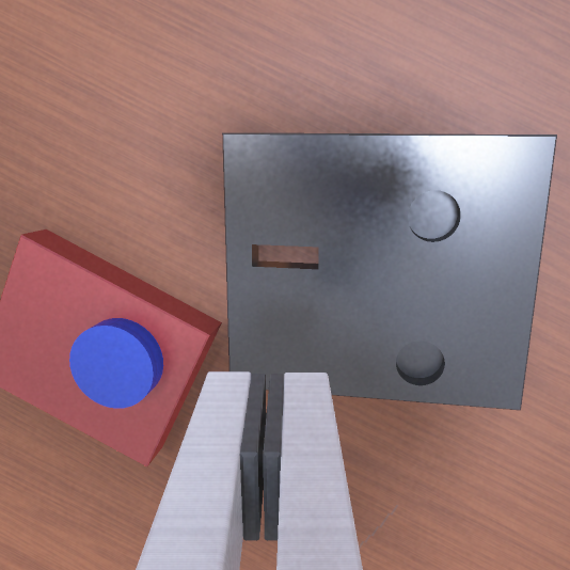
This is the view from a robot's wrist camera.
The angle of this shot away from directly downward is 18 degrees.
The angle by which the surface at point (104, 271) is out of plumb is 1 degree.
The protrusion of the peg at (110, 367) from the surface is 0.3 inches.
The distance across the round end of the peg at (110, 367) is 1.1 inches.
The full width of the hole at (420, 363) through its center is 0.6 inches.
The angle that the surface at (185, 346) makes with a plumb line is 90 degrees.
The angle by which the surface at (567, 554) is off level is 0 degrees.
